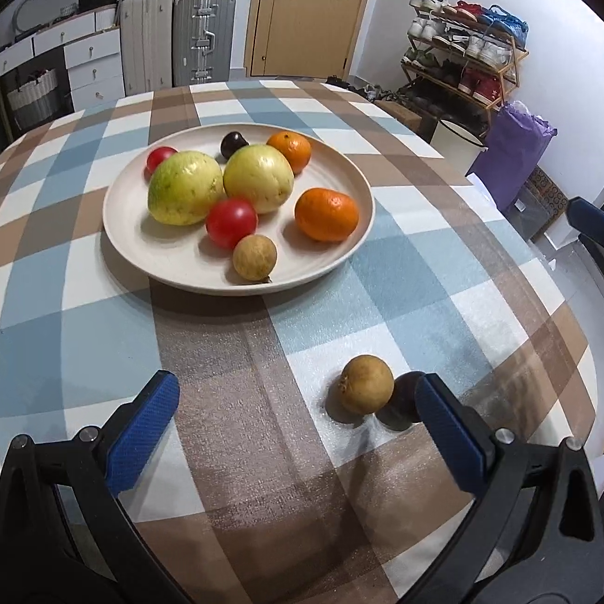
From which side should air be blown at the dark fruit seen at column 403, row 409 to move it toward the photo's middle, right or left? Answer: right
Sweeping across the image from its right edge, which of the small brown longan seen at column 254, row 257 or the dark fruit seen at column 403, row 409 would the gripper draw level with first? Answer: the dark fruit
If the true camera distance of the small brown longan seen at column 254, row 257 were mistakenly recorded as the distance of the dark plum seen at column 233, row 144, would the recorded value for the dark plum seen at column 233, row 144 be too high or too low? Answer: too low
